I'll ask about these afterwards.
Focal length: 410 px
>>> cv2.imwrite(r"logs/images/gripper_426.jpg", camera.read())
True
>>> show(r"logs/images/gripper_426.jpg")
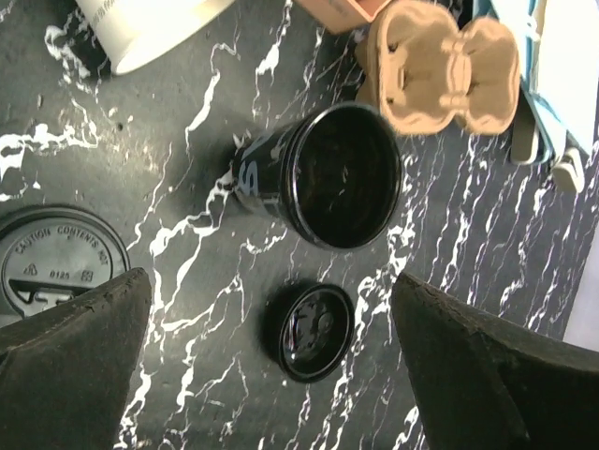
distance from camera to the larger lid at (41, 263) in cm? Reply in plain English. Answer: About 22.7 cm.
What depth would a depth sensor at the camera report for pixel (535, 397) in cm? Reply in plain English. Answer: It's 6.9 cm away.
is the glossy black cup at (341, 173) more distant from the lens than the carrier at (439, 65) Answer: no
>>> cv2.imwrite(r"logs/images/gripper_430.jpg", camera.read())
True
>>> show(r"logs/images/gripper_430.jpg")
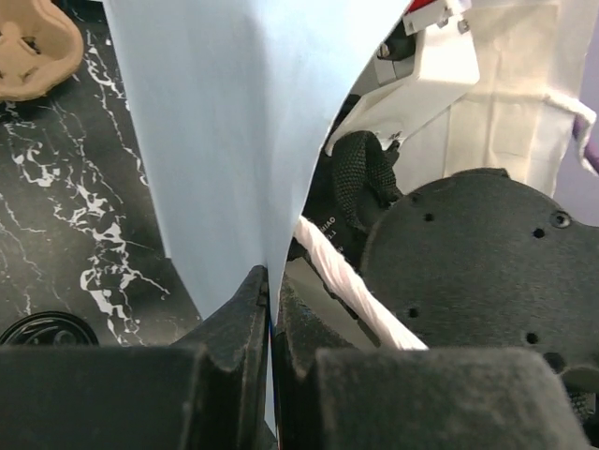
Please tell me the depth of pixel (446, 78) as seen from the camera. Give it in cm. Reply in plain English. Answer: 17.1 cm, roughly.
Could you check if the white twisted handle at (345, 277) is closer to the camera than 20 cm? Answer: yes
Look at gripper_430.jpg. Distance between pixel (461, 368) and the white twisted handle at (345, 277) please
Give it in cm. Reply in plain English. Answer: That's roughly 7.9 cm.
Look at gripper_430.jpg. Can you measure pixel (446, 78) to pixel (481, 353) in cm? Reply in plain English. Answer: It comes to 16.2 cm.
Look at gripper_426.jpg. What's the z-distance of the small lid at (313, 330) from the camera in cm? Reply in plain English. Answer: About 37.4 cm from the camera.
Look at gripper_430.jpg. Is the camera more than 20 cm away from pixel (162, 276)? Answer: yes
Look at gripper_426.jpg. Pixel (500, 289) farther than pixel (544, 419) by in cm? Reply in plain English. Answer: Close to 51.3 cm.
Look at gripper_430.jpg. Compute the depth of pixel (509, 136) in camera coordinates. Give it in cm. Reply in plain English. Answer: About 20.5 cm from the camera.
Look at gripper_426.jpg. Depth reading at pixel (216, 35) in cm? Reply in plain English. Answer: Roughly 28.8 cm from the viewpoint.
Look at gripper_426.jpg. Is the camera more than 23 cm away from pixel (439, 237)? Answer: yes
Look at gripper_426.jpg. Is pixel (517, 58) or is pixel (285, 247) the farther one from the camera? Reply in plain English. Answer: The farther one is pixel (517, 58).
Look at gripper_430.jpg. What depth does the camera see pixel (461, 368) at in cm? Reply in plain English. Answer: 3.3 cm, roughly.
